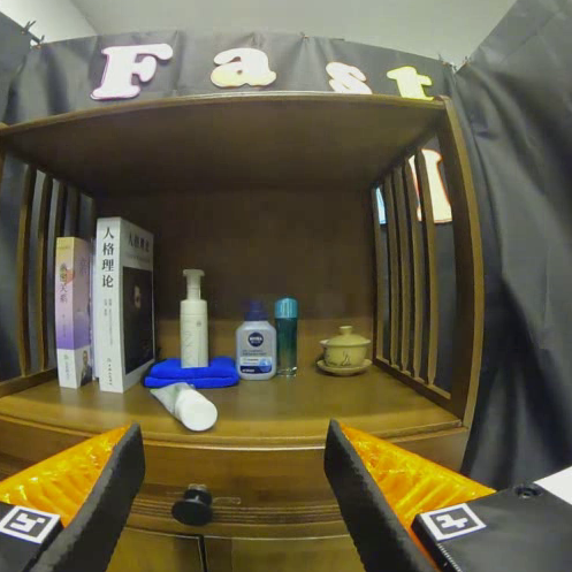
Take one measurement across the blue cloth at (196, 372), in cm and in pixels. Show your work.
Actual size ≈ 13.0 cm
Endpoints: (146, 375), (236, 371)
Apparent size = √((236 − 146)² + (375 − 371)²) = 90 px
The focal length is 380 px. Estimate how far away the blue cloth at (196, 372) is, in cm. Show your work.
Distance = focal length × actual size / apparent size = 380 × 13.0 / 90 = 54.9 cm
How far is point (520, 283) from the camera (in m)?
0.898
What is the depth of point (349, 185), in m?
0.658
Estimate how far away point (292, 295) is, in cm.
68.1
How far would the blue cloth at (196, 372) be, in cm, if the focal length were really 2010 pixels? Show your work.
Distance = focal length × actual size / apparent size = 2010 × 13.0 / 90 = 290.3 cm
